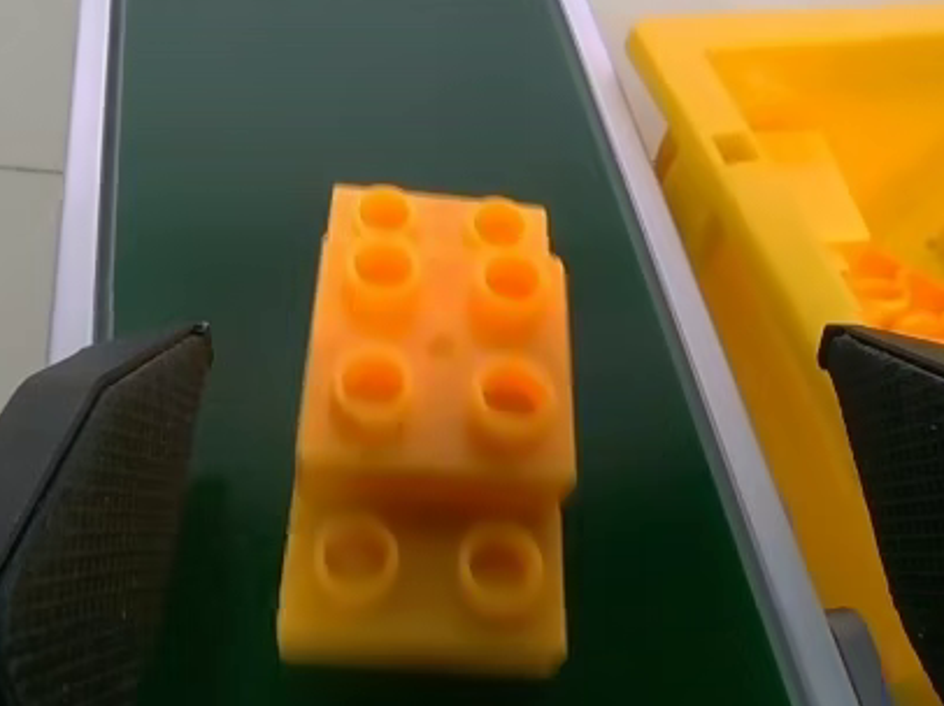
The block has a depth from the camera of 9.9 cm.
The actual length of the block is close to 5.6 cm.
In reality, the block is 2.9 cm wide.
